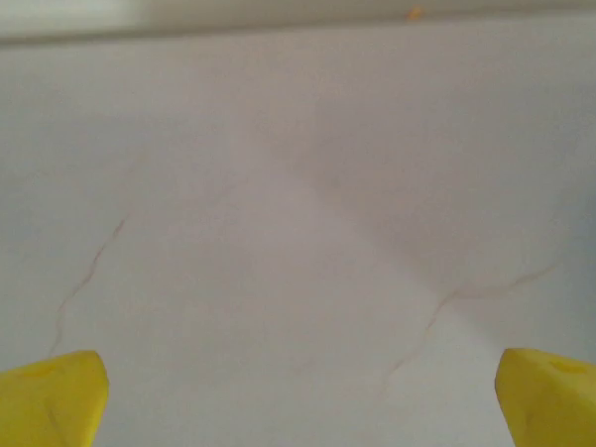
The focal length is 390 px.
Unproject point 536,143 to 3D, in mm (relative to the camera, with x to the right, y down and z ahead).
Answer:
(178, -60, 291)

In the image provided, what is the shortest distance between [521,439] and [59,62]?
44.4 cm

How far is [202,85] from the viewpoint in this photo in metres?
0.341

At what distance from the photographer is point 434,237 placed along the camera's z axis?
24.7cm

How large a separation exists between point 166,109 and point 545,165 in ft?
0.972

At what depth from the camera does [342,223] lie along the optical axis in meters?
0.254

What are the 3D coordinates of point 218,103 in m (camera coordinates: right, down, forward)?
(-0.067, -0.101, 0.327)

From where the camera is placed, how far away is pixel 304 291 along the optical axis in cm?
22.8

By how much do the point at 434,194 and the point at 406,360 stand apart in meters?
0.116

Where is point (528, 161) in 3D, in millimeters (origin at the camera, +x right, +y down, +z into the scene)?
(166, -45, 281)

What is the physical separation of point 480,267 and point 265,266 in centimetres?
13.0

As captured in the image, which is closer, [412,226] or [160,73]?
[412,226]

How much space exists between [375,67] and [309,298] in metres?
0.230

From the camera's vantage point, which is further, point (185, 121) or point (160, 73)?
point (160, 73)

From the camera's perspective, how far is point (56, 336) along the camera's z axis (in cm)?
21.6

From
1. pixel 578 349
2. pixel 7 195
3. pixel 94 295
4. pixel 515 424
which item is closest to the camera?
pixel 515 424

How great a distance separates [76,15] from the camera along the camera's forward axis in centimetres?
39.0

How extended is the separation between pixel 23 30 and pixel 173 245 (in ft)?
1.090

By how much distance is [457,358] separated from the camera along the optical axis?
0.204 metres

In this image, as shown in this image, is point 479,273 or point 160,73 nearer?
point 479,273

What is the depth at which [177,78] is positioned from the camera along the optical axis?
34.8 cm

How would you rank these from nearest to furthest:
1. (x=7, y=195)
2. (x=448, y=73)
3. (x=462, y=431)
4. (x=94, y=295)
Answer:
(x=462, y=431)
(x=94, y=295)
(x=7, y=195)
(x=448, y=73)

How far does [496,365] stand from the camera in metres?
0.201
